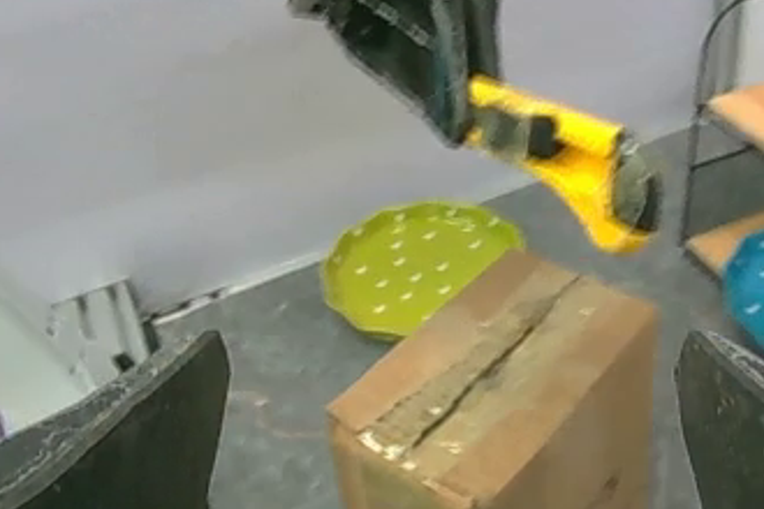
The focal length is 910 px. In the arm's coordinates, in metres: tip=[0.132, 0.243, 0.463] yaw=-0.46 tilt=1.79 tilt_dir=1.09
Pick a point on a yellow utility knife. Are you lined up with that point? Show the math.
Yellow utility knife: pixel (584, 156)
Where the gripper would land, going straight down: below the image
Offset right in the image ~ 0.035 m
Offset up in the image ~ 0.118 m
Image right, in the arm's axes = (cos(yaw), sin(yaw)) = (cos(-0.46), sin(-0.46)) = (0.896, -0.444)
Image up, in the arm's axes = (-sin(yaw), cos(yaw)) = (0.444, 0.896)
Move = offset right * image right + offset up * image up = 0.035 * (0.896, -0.444) + 0.118 * (0.444, 0.896) = (0.084, 0.090) m
Target = tip + move = (0.132, 0.243) + (0.084, 0.090) = (0.216, 0.333) m
Length of the move = sqrt(0.084**2 + 0.090**2) = 0.123 m
Lined up (within 0.02 m)? 0.123 >= 0.02, so no
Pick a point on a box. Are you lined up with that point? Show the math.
Box: pixel (491, 443)
Where the gripper would land, going straight down: below the image
Offset right in the image ~ -0.006 m
Offset up in the image ~ 0.178 m
Image right, in the arm's axes = (cos(yaw), sin(yaw)) = (cos(-0.46), sin(-0.46)) = (0.896, -0.444)
Image up, in the arm's axes = (-sin(yaw), cos(yaw)) = (0.444, 0.896)
Move = offset right * image right + offset up * image up = -0.006 * (0.896, -0.444) + 0.178 * (0.444, 0.896) = (0.074, 0.162) m
Target = tip + move = (0.132, 0.243) + (0.074, 0.162) = (0.206, 0.405) m
Length of the move = sqrt(0.074**2 + 0.162**2) = 0.178 m
Lined up (within 0.02 m)? 0.178 >= 0.02, so no
